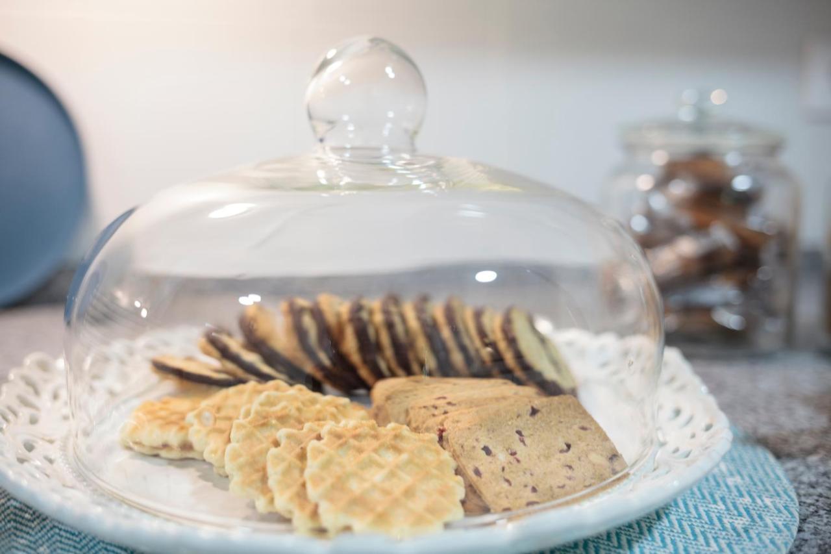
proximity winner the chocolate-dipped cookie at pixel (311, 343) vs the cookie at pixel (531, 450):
The cookie.
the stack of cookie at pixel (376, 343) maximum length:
186mm.
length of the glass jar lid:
103mm.
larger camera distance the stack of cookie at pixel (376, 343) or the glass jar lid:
The glass jar lid.
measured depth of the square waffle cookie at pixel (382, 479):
465mm.
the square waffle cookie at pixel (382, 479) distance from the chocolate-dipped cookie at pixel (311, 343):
123mm.
